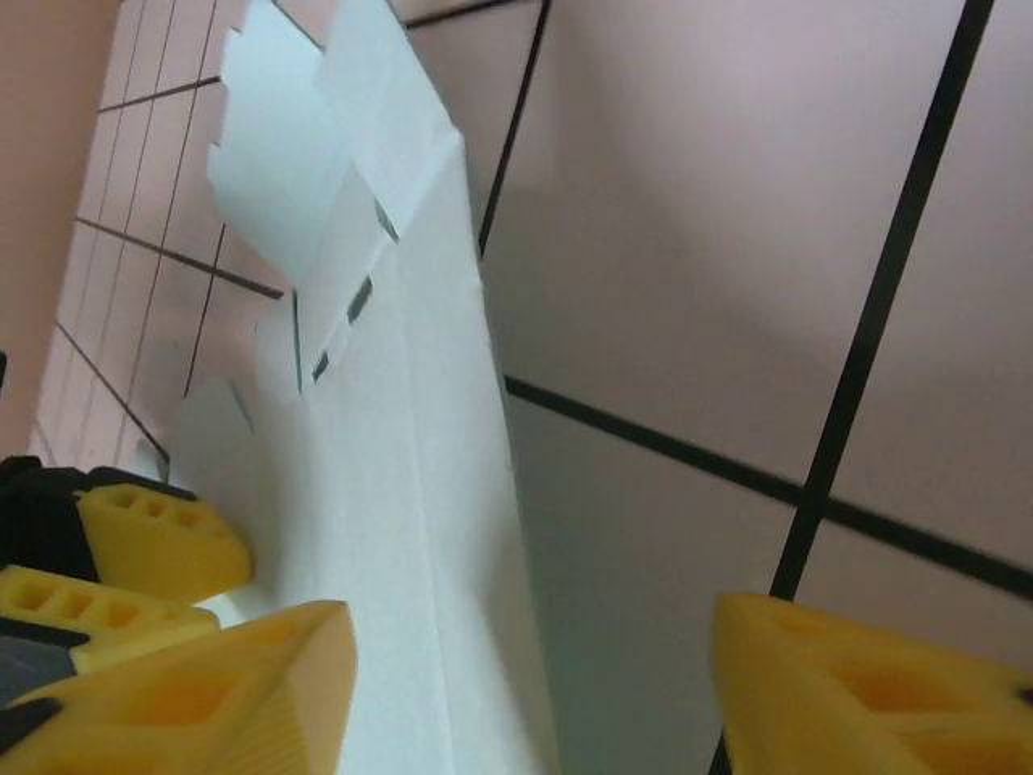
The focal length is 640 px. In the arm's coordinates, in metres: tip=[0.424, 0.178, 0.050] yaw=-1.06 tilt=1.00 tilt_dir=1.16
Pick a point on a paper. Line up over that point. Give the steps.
Paper: at (363, 469)
Spot straight below the gripper: (663, 614)
Gap right in the image ≈ -0.099 m
Gap up in the image ≈ 0.038 m
Image right, in the arm's axes = (cos(yaw), sin(yaw)) = (cos(-1.06), sin(-1.06)) = (0.489, -0.872)
Image up, in the arm's axes = (-sin(yaw), cos(yaw)) = (0.872, 0.489)
Move = gap right × image right + gap up × image up = -0.099 × (0.489, -0.872) + 0.038 × (0.872, 0.489) = (-0.015, 0.105) m
Target = tip + move = (0.424, 0.178) + (-0.015, 0.105) = (0.409, 0.283) m
Distance to move = √((-0.015)² + 0.105²) = 0.106 m
Already lined up (within 0.02 m)? 0.106 ≥ 0.02, so no
